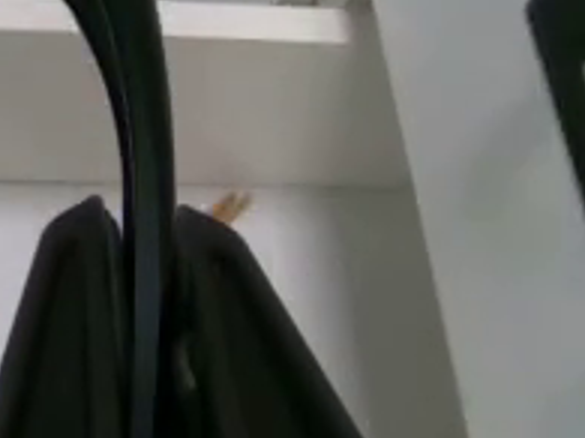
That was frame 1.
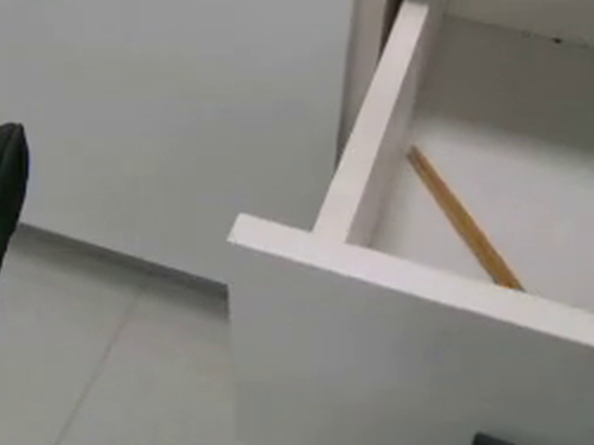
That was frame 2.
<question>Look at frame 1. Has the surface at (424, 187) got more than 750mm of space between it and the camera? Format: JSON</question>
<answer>{"estimate": false}</answer>
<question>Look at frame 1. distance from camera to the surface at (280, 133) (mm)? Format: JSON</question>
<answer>{"estimate_mm": 514}</answer>
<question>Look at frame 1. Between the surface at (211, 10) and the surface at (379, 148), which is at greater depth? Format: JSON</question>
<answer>{"estimate": "surface at (379, 148)"}</answer>
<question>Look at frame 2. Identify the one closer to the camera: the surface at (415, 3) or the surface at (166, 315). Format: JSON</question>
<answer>{"estimate": "surface at (415, 3)"}</answer>
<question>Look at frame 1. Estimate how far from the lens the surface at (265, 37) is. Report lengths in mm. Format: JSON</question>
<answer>{"estimate_mm": 439}</answer>
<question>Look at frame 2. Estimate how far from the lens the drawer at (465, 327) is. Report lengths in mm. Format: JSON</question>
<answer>{"estimate_mm": 346}</answer>
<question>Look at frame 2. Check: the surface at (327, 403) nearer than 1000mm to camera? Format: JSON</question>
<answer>{"estimate": true}</answer>
